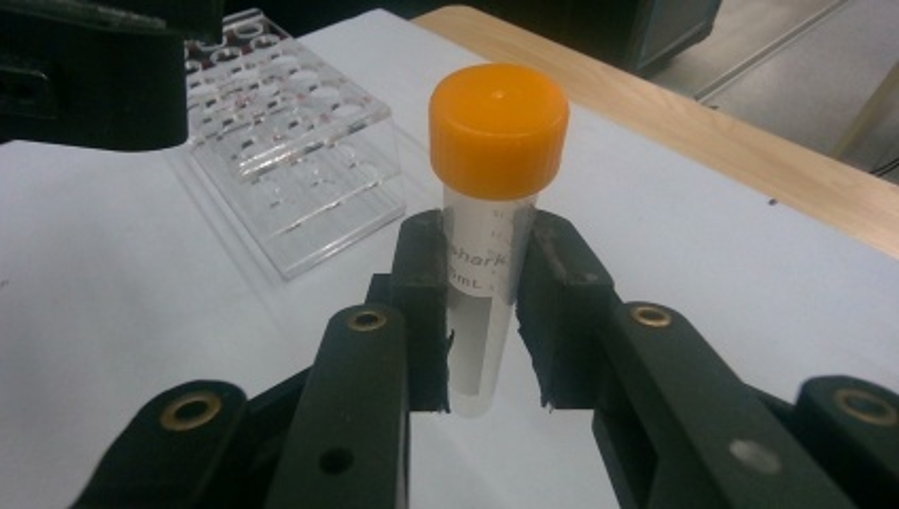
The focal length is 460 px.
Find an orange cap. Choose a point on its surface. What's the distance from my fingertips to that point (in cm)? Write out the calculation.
Where the fingertips would meet: at (485, 281), depth ≈ 11.2 cm
Orange cap: at (497, 102), depth ≈ 6.1 cm
Forward = object depth - fingertip depth = 6.1 - 11.2 = -5.1 cm
Right of the fingertips ≈ -0.2 cm
Down from the fingertips ≈ -2.7 cm
Distance = sqrt(forward^2 + right^2 + down^2) = sqrt((-5.1)^2 + (-0.2)^2 + (-2.7)^2) = 5.8 cm
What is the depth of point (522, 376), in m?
0.208
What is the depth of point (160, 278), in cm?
24.9
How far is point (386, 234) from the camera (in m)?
0.267
